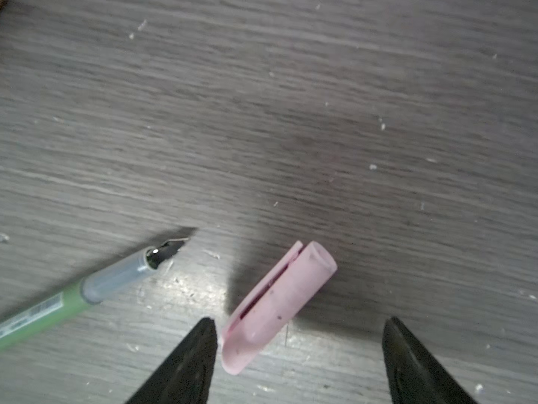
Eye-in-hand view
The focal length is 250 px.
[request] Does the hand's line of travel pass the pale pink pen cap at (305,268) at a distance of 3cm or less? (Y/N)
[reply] Y
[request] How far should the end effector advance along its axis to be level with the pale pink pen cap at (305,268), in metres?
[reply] 0.014m along the approach axis.
